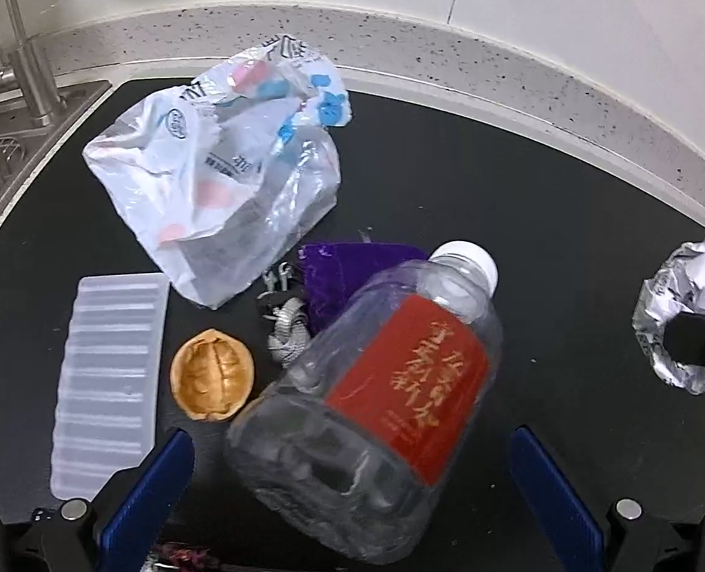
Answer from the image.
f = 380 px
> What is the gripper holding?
Nothing
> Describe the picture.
A robot gripper is over a black countertop scattered with items including an empty plastic bottle, a crumpled plastic bag, a walnut shell half, a ribbed translucent tray and some crumpled foil.
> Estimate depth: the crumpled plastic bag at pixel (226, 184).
6.1 inches.
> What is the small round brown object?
It is half of a walnut shell.
